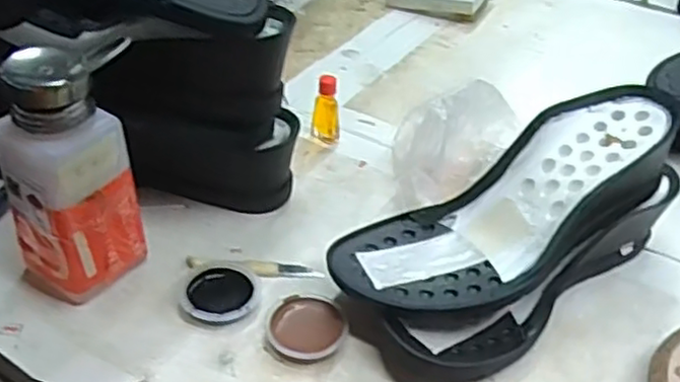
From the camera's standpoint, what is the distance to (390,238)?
0.426 m

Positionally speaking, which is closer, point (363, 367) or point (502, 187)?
point (363, 367)

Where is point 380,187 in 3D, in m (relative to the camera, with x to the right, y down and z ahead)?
(0.029, -0.002, 0.507)

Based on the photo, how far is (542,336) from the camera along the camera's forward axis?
0.404 meters

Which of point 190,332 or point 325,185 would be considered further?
point 325,185

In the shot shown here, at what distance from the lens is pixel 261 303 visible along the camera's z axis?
1.332 ft

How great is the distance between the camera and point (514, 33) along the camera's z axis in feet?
2.371

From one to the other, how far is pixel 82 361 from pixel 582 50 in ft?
1.806

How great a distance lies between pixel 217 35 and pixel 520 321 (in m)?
0.236

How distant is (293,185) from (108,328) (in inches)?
6.55

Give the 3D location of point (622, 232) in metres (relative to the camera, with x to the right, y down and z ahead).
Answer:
(0.178, 0.026, 0.440)

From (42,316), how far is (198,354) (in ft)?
0.305

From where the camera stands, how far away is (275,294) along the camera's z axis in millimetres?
414

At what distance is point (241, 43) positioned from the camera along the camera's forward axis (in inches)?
15.70

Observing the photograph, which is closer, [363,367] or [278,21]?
[363,367]

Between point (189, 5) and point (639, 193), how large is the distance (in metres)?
0.289

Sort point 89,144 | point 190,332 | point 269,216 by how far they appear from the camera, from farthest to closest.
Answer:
point 269,216 > point 190,332 > point 89,144

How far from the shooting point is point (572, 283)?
425mm

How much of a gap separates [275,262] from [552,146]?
0.184 meters

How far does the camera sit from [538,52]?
690 millimetres

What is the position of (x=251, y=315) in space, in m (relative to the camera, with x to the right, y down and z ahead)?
(-0.051, 0.071, 0.401)

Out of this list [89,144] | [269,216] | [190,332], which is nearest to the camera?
[89,144]

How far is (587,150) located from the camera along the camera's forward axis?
41.3cm
